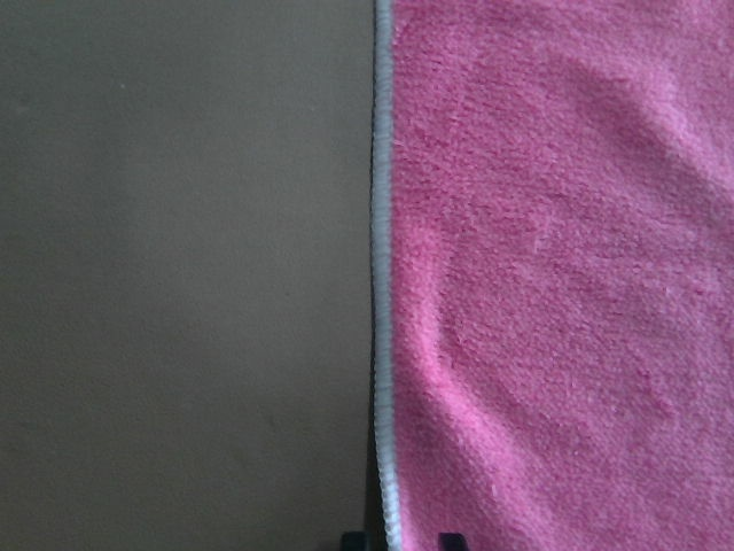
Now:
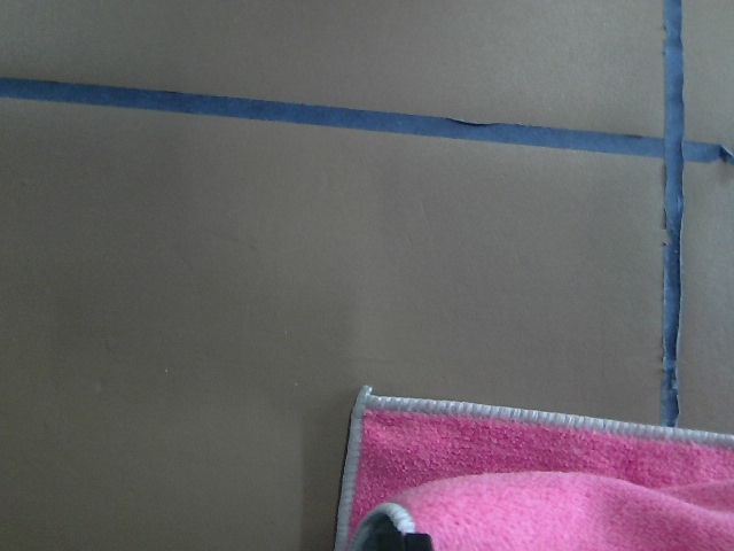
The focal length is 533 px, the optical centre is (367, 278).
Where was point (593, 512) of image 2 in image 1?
out of view
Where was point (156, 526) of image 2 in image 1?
[114, 309]
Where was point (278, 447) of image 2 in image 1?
[291, 196]
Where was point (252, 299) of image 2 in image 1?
out of view
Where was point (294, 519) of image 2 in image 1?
[318, 294]
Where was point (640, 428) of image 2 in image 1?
out of view
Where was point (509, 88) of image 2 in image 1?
out of view
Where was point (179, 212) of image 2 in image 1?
out of view
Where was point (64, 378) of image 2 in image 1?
out of view
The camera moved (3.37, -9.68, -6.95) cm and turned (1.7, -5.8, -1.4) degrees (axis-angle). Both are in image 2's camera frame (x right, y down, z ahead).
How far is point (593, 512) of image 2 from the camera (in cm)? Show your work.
Match in image 1: out of view, so can't triangulate
Depth ≈ 20.8 cm
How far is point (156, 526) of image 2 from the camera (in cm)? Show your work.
Match in image 1: (114, 309)
Lens distortion: small
Without the rotation = (114, 309) rotated by (-1.7, 5.8, 1.4) degrees = (176, 318)
Parallax in y = 318 - 526 = -208 px
Pixels from centre = 318 - 278 = 40 px
Depth = (focal length * move down - pixels from centre * move ahead) / parallax = (533 * (-9.68) - 40 * (-6.95)) / (-208) = (-5159.44 - (-278)) / (-208) = -4881.44 / (-208) = 23.5 cm
